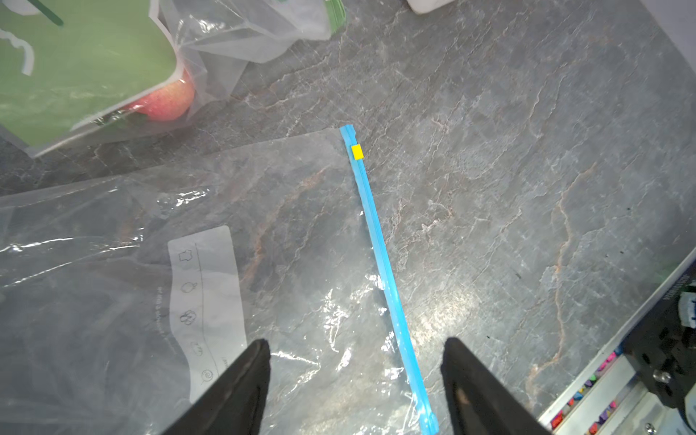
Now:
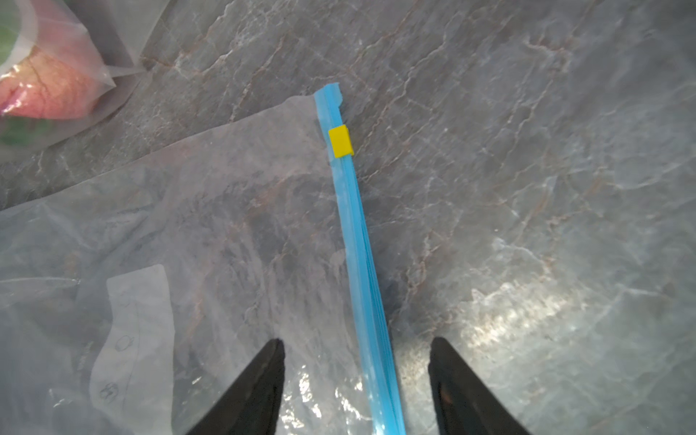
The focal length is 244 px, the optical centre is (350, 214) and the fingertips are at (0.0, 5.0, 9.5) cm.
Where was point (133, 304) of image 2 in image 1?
[202, 253]
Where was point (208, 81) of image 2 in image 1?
[270, 113]
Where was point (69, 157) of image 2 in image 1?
[134, 149]
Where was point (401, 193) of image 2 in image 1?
[386, 179]
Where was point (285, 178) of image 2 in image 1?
[322, 170]
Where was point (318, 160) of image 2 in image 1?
[342, 161]
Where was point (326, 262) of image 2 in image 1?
[349, 216]
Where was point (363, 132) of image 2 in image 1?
[366, 149]
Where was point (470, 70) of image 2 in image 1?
[412, 127]
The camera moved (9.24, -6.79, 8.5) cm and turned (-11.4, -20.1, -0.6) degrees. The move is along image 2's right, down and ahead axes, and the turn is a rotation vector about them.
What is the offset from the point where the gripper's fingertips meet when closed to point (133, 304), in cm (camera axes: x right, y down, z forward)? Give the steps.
Same point in image 1: (202, 253)
Lens distortion: small
Without the rotation = (202, 253) rotated by (11.4, 20.1, 0.6) degrees = (303, 201)
Shift in x = 303 - 133 = 170 px
Pixels from centre = 303 - 350 = -47 px
Depth = (focal length * move right - pixels from centre * move ahead) / shift = (244 * 9.24 - (-47) * 8.5) / 170 = (2254.56 - (-399.5)) / 170 = 2654.06 / 170 = 15.6 cm
Right of the camera ~ -13.9 cm
Down from the camera ~ 5.4 cm
Offset = (right, down, depth) - fingertips = (-13.9, 5.4, 15.6) - (0.0, 5.0, 9.5) = (-13.9, 0.4, 6.1) cm
Is that point where the fingertips would close? no
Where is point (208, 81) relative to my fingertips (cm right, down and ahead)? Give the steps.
Same point in image 1: (270, 113)
Lens distortion: small
Without the rotation = (270, 113) rotated by (11.4, 20.1, 0.6) degrees = (356, 57)
Shift in x = 356 - 208 = 148 px
Pixels from centre = 356 - 350 = 6 px
Depth = (focal length * move right - pixels from centre * move ahead) / shift = (244 * 9.24 - 6 * 8.5) / 148 = (2254.56 - 51) / 148 = 2203.56 / 148 = 14.9 cm
Right of the camera ~ -8.7 cm
Down from the camera ~ -7.6 cm
Offset = (right, down, depth) - fingertips = (-8.7, -7.6, 14.9) - (0.0, 5.0, 9.5) = (-8.7, -12.6, 5.4) cm
Is that point where the fingertips would close? no
